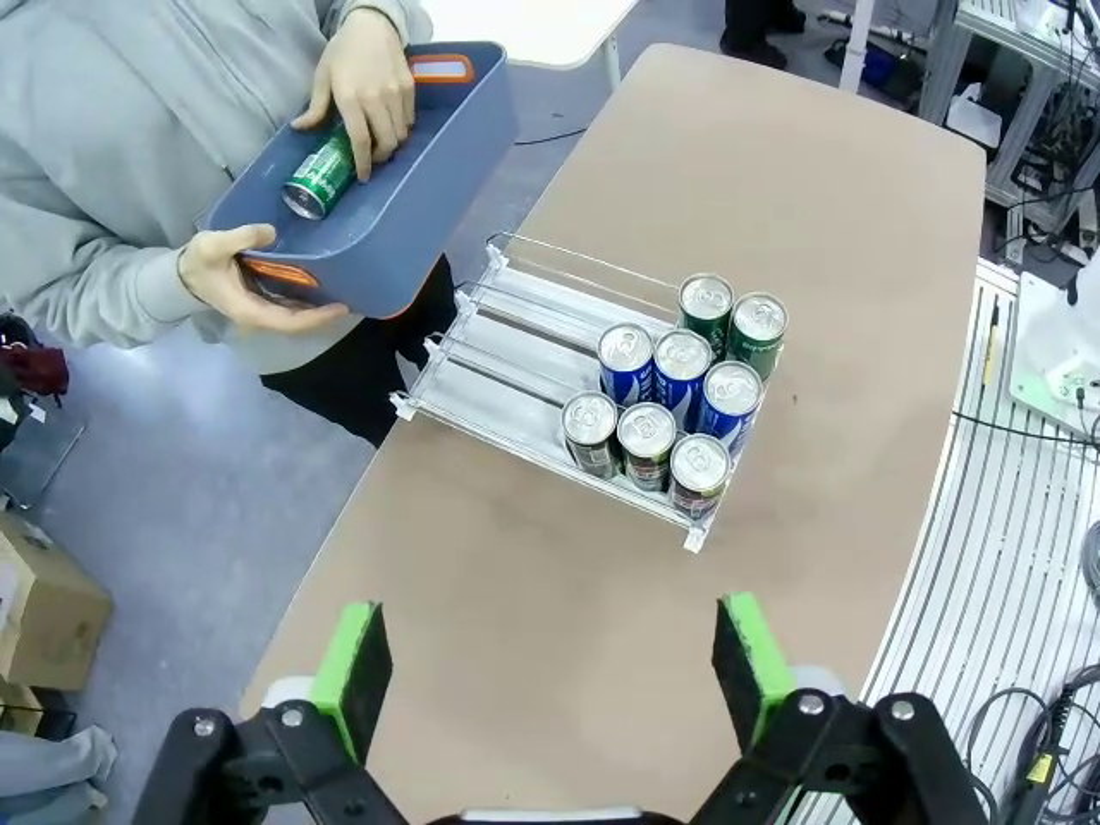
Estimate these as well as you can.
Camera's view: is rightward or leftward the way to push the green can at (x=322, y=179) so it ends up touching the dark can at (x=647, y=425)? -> Rightward
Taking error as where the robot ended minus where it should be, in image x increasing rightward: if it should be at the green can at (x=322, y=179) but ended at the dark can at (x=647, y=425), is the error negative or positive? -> Positive
